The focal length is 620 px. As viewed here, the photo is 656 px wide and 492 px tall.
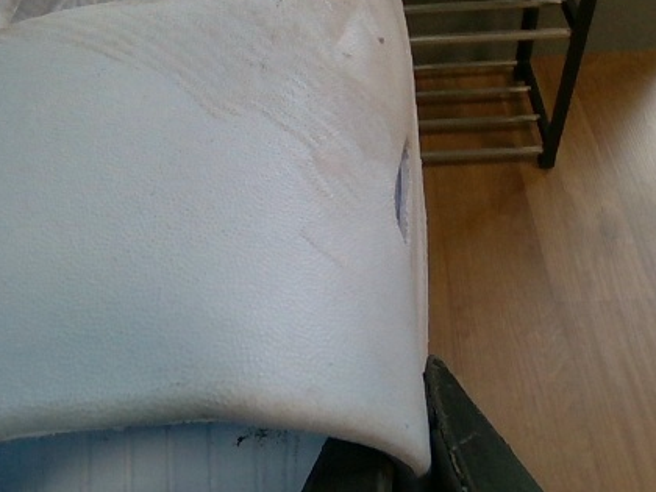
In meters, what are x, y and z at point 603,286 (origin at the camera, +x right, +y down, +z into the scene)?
(0.289, 0.043, 0.639)

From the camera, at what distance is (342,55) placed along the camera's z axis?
91 mm

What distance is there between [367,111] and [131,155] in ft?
0.109

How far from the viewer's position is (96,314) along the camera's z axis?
6.9cm

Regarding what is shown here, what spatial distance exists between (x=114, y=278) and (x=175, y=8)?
0.043 meters

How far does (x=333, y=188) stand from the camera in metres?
0.081

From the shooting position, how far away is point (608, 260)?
2.163 ft

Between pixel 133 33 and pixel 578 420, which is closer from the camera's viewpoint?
pixel 133 33

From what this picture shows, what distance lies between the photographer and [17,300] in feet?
0.236

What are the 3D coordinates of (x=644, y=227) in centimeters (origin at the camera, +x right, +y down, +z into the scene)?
(35.6, -2.1, 68.1)

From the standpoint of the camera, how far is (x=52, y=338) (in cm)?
6.9

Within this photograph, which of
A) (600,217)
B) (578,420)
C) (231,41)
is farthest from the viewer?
(600,217)

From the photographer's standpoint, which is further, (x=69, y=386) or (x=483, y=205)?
(x=483, y=205)

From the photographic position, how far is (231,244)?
73mm

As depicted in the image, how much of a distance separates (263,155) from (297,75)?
15 millimetres

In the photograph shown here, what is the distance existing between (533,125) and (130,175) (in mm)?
790

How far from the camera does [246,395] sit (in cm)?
6.5

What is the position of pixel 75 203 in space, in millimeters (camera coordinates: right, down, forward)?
(-31, -5, 77)

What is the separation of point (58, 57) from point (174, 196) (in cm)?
3.3

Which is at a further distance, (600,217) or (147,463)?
(600,217)

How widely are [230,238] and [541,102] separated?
2.558 feet

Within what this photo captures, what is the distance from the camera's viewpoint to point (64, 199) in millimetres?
78

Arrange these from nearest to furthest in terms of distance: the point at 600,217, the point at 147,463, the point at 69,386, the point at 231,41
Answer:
the point at 69,386
the point at 231,41
the point at 147,463
the point at 600,217
